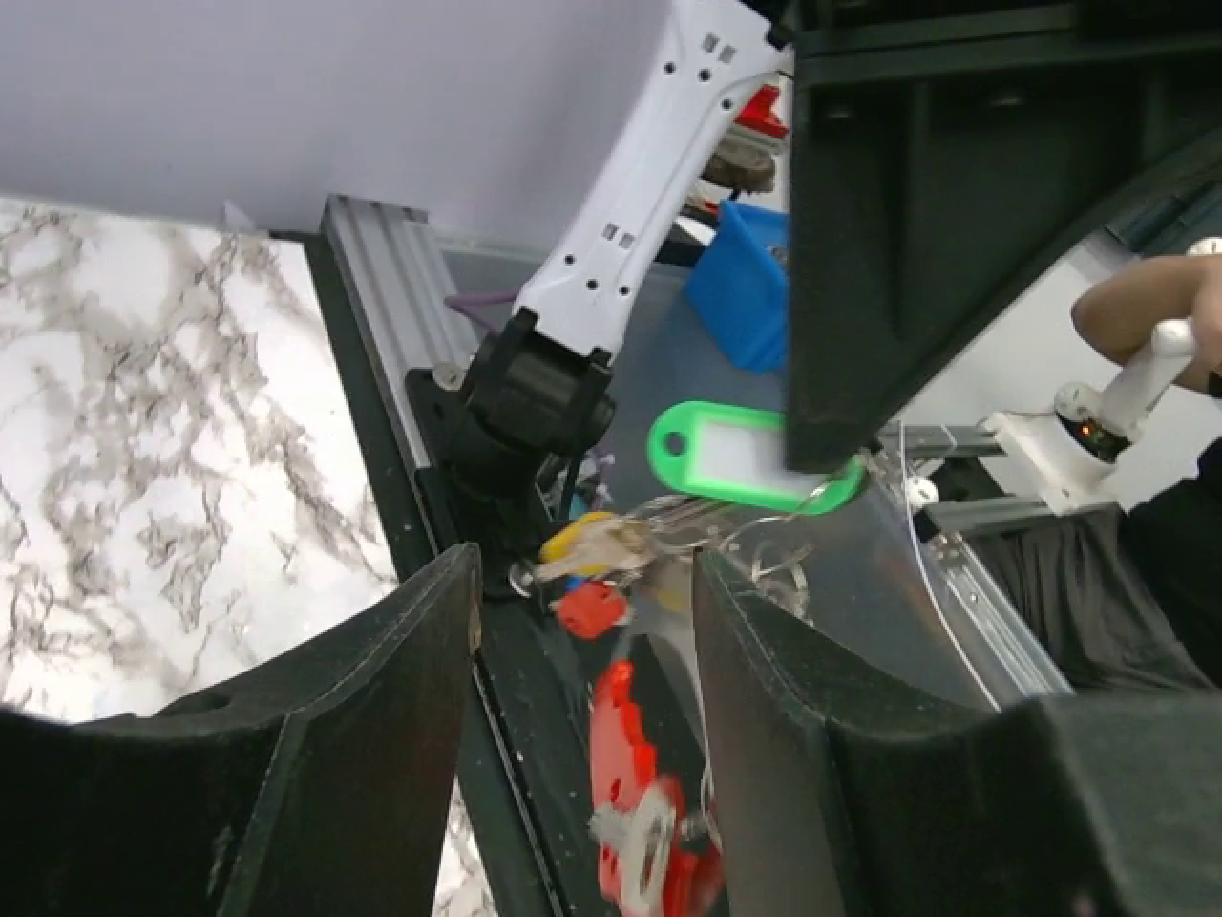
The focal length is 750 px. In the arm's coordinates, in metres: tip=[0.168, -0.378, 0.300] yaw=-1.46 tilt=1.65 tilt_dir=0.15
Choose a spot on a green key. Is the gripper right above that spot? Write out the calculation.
Green key: at (749, 459)
Where the gripper would land: (315, 914)
Error right in the image ≈ 0.035 m
Error up in the image ≈ 0.030 m
Image right, in the arm's axes = (cos(yaw), sin(yaw)) = (cos(-1.46), sin(-1.46)) = (0.111, -0.994)
Image up, in the arm's axes = (-sin(yaw), cos(yaw)) = (0.994, 0.111)
Move = error right × image right + error up × image up = 0.035 × (0.111, -0.994) + 0.030 × (0.994, 0.111) = (0.034, -0.031) m
Target = tip + move = (0.168, -0.378) + (0.034, -0.031) = (0.202, -0.409) m
Distance to move = √(0.034² + (-0.031)²) = 0.046 m
Lined up (within 0.02 m)? 0.046 ≥ 0.02, so no
